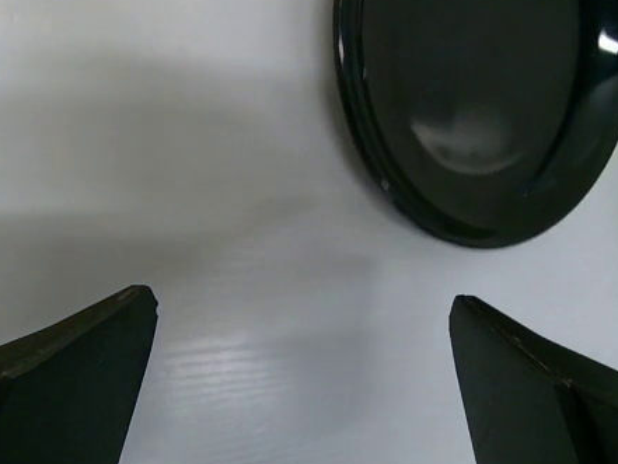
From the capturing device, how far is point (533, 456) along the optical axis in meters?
0.090

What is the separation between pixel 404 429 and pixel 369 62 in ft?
0.476

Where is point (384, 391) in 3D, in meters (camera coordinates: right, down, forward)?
(0.030, 0.063, 0.215)

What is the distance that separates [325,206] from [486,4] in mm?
98

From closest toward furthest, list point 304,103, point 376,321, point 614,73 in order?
1. point 304,103
2. point 376,321
3. point 614,73

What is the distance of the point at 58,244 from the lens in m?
0.150

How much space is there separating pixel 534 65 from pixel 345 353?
137 mm

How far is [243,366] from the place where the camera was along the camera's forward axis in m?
0.183

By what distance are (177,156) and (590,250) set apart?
20.6 centimetres

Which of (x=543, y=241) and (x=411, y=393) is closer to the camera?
(x=411, y=393)

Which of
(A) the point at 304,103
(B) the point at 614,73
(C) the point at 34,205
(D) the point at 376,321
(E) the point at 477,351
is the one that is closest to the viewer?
(E) the point at 477,351

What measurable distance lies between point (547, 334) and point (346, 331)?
11.6 centimetres

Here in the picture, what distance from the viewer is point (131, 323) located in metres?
0.137

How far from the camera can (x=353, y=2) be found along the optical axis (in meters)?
0.166

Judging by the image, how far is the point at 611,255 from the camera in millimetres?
274

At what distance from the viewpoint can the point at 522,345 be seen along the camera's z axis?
101mm

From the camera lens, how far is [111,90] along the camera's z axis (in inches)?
5.90

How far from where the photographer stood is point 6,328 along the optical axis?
5.78 inches

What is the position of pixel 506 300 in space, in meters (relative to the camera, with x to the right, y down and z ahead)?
(0.087, 0.030, 0.241)

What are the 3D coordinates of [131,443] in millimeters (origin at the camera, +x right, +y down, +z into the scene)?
(-55, 65, 169)

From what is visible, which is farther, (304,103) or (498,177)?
(498,177)

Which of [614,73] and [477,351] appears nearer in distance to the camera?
[477,351]

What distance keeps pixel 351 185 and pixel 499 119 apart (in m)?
0.071
